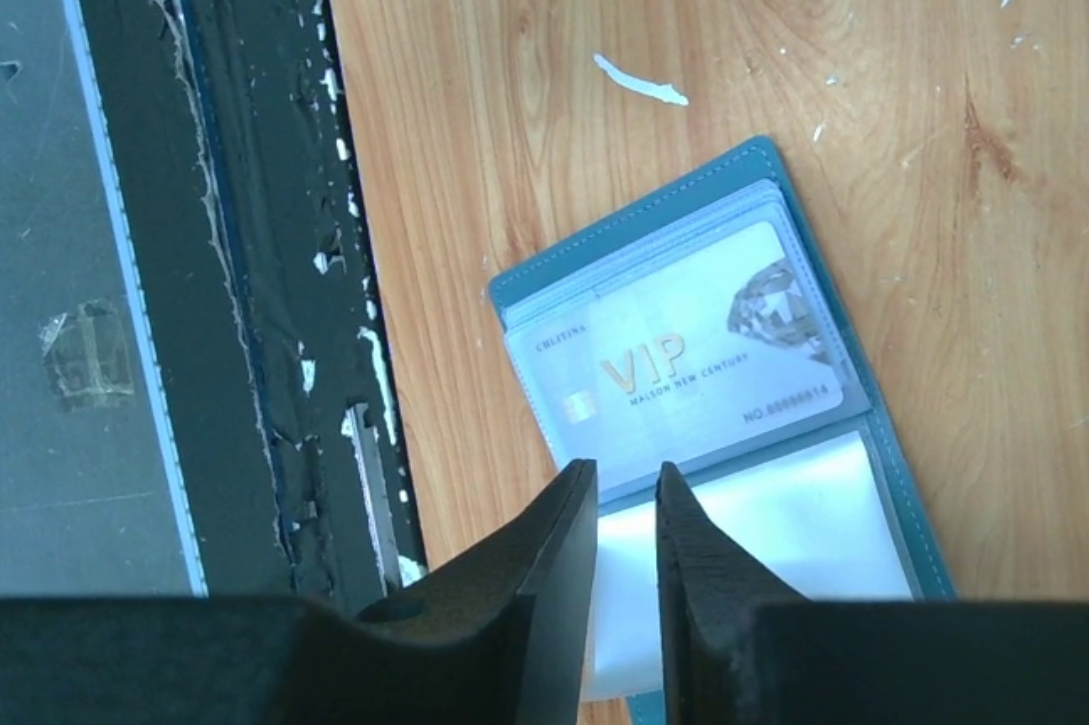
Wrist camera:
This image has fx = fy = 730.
Prompt: What's the depth of the whitish credit card in this frame in cm? Leave out the unit.
Response: 20.9

Prompt: What does the whitish credit card measure lengthwise in cm? Leave out the unit.
Response: 9.2

Prompt: How wide is the whitish credit card from the gripper's point of view in cm? Leave out the unit.
Response: 5.3

